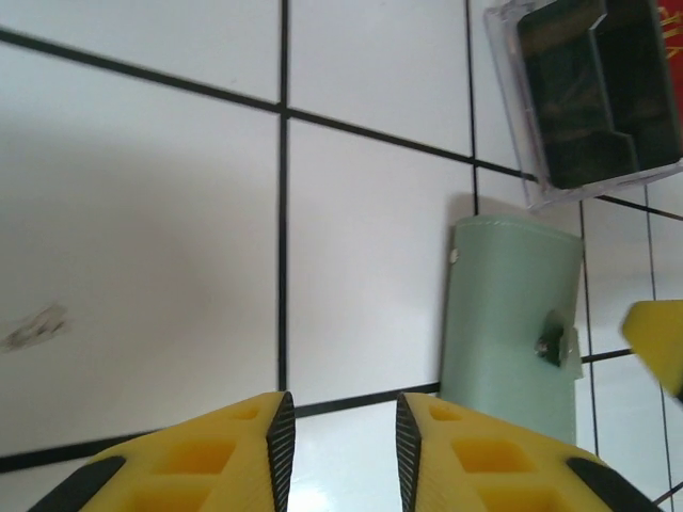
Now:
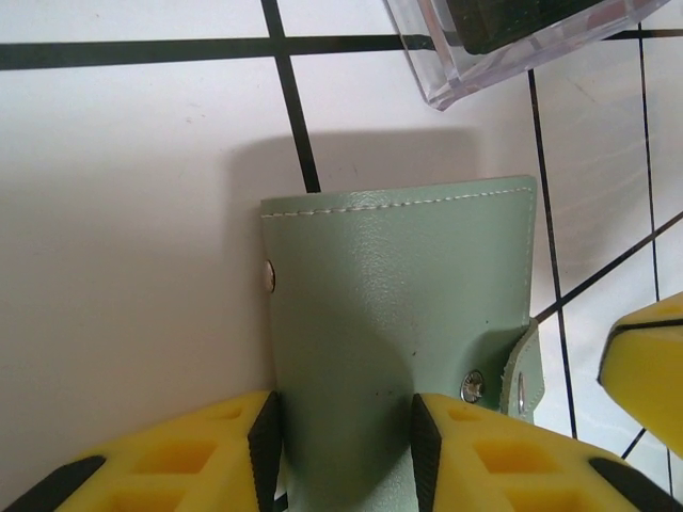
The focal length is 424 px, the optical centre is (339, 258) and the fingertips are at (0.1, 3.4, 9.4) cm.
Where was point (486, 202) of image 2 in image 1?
[557, 242]
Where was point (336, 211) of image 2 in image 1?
[492, 224]
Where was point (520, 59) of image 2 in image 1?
[581, 193]
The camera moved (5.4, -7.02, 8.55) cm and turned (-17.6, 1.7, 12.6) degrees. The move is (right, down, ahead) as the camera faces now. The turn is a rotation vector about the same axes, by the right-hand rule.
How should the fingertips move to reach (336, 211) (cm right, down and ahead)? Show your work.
Same point in image 1: (492, 224)
Lens distortion: small
With the camera's turn undone = (492, 224) rotated by (17.6, -1.7, -12.6) degrees = (464, 52)
Parallax in y = 52 − 211 = -159 px
Pixels from centre = 52 − 258 = -206 px
Depth = (focal length × move down − pixels from centre × move ahead) / parallax = (424 × (-7.02) − (-206) × 8.55) / (-159) = (-2976.48 − (-1761.3)) / (-159) = -1215.18 / (-159) = 7.6 cm
Right of the camera = (x − centre x) × depth / focal length = (336 − 339) × 7.6 / 424 = -0.1 cm
Down from the camera = (y − centre y) × depth / focal length = (211 − 258) × 7.6 / 424 = -0.8 cm
From the fingertips = (right, down, depth) − fingertips = (-0.1, -0.8, 7.6) − (0.1, 3.4, 9.4) = (-0.2, -4.2, -1.8) cm
Between the fingers? no
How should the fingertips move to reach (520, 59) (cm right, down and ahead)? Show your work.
Same point in image 1: (581, 193)
Lens distortion: small
With the camera's turn undone = (581, 193) rotated by (17.6, -1.7, -12.6) degrees = (556, -7)
Parallax in y = -7 − 59 = -66 px
Pixels from centre = -7 − 258 = -265 px
Depth = (focal length × move down − pixels from centre × move ahead) / parallax = (424 × (-7.02) − (-265) × 8.55) / (-66) = (-2976.48 − (-2265.75)) / (-66) = -710.73 / (-66) = 10.8 cm
Right of the camera = (x − centre x) × depth / focal length = (520 − 339) × 10.8 / 424 = 4.6 cm
Down from the camera = (y − centre y) × depth / focal length = (59 − 258) × 10.8 / 424 = -5.1 cm
From the fingertips = (right, down, depth) − fingertips = (4.6, -5.1, 10.8) − (0.1, 3.4, 9.4) = (4.5, -8.5, 1.4) cm
Between the fingers? no
